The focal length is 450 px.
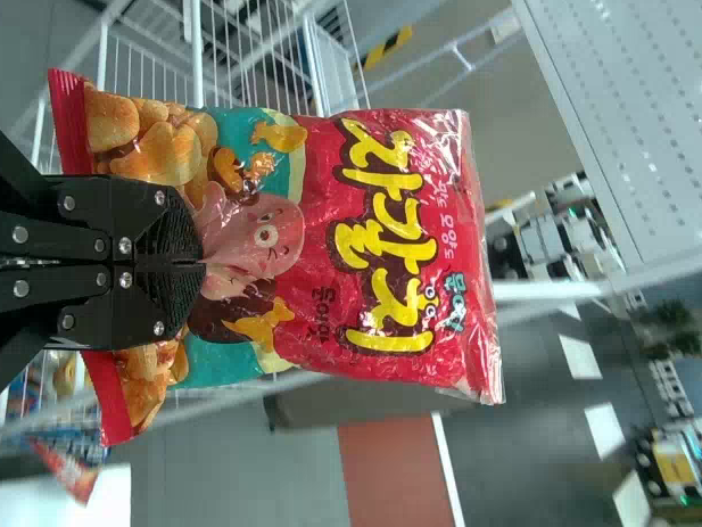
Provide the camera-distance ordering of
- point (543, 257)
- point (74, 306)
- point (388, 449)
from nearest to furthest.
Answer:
1. point (74, 306)
2. point (388, 449)
3. point (543, 257)

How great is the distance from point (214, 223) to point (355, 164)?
0.068 m

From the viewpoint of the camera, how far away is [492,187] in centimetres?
221.4

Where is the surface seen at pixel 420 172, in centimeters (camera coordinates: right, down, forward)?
(3.4, -4.5, 22.0)

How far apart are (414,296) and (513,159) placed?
2001 mm

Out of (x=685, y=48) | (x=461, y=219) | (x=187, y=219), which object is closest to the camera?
(x=187, y=219)

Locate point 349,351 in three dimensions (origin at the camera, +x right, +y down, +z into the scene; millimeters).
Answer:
(0, 39, 198)

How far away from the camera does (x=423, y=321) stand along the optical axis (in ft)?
0.680

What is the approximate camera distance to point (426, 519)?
7.121 ft

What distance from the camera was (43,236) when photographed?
0.109 m

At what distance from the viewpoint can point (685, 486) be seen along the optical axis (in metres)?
6.307

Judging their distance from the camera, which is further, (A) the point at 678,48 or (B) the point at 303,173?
(A) the point at 678,48

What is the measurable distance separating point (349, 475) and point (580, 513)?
3.109 m

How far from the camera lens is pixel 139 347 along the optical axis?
0.577 feet

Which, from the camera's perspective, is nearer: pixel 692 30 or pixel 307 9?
pixel 692 30

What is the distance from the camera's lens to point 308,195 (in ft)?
0.640

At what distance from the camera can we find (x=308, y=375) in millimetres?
650

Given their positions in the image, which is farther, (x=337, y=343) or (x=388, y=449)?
(x=388, y=449)

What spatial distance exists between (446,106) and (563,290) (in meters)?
1.578

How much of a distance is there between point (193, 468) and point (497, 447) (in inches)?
93.96

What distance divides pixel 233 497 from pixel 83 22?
1.752 meters

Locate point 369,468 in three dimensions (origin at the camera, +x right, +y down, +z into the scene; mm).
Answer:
(81, 911, 1987)

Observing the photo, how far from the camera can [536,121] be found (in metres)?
1.767
